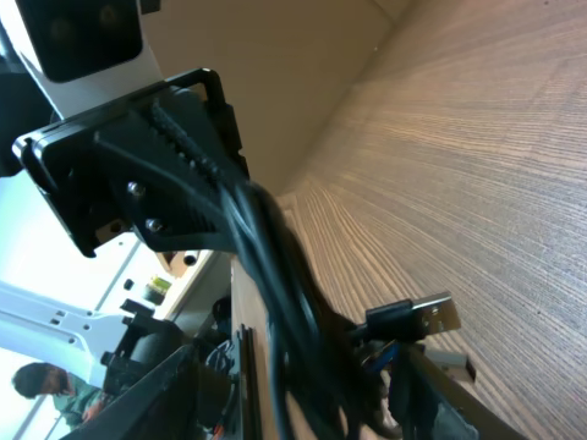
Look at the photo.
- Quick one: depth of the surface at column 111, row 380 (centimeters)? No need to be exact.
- ~38 cm
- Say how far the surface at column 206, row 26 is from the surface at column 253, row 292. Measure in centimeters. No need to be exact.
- ~56 cm
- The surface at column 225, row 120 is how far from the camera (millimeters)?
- ~213 mm
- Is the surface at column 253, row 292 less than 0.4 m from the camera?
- No
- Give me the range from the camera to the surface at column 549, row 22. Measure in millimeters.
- ~368 mm
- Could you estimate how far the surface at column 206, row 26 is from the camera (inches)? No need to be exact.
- ~33 in
